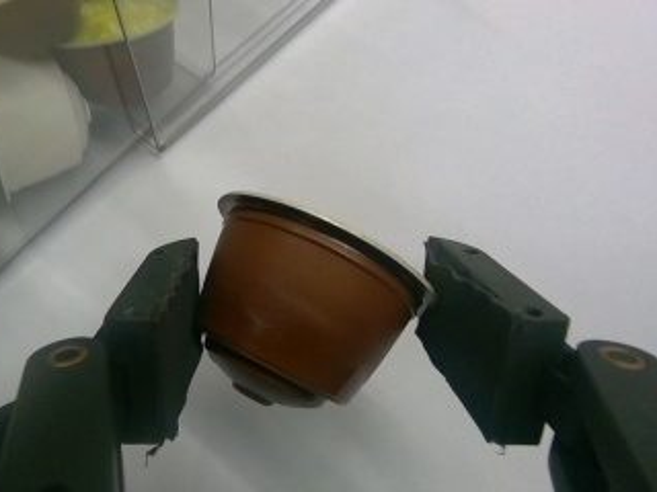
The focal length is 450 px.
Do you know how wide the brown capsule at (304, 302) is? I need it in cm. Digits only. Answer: 3.6
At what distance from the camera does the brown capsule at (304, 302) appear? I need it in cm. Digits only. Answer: 7.5
